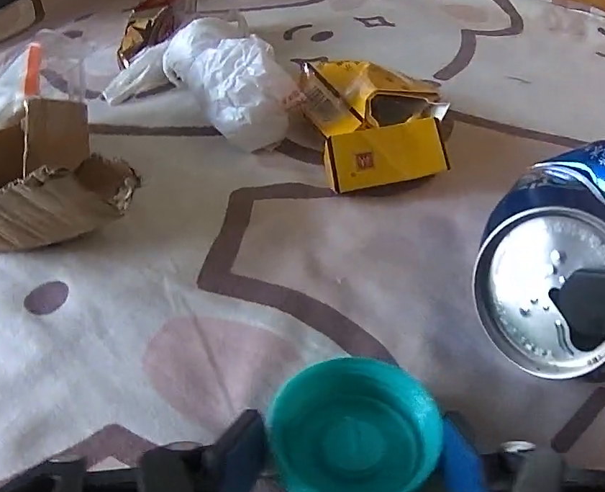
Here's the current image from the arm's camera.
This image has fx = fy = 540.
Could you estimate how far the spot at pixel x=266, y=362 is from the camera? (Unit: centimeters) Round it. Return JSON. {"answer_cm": 18}
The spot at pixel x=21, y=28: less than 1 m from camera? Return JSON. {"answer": true}
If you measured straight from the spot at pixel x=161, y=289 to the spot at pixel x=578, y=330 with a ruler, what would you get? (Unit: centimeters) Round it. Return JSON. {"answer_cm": 15}
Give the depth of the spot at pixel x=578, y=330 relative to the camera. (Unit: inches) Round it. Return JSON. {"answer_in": 5}
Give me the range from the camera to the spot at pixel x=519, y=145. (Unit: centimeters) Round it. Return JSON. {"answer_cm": 28}
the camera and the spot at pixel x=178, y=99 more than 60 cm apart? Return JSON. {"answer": false}
